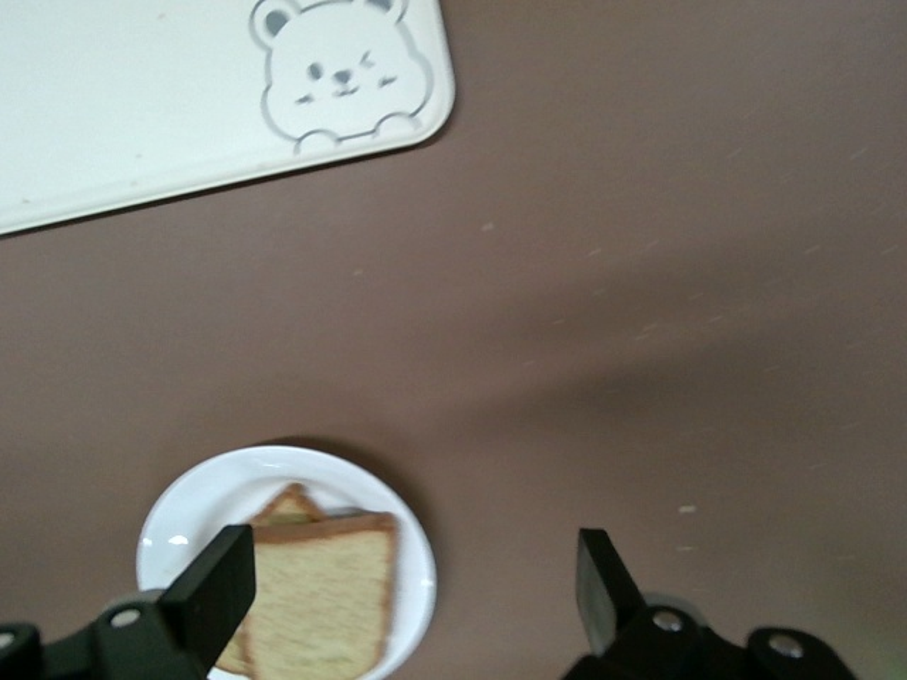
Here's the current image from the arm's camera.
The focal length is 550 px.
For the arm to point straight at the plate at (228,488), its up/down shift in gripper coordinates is 0.080 meters down.
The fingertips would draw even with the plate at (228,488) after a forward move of 0.247 meters.
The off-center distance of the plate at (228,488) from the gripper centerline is 0.161 meters to the left.
